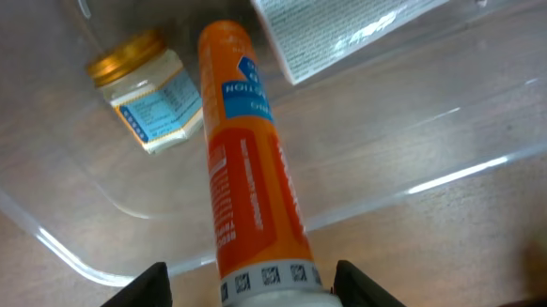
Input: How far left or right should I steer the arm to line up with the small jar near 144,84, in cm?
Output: 4.7 left
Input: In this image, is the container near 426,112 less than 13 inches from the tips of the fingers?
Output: yes
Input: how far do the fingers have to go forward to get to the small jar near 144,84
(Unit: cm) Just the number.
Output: 6.5
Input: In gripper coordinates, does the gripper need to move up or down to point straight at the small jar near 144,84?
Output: up
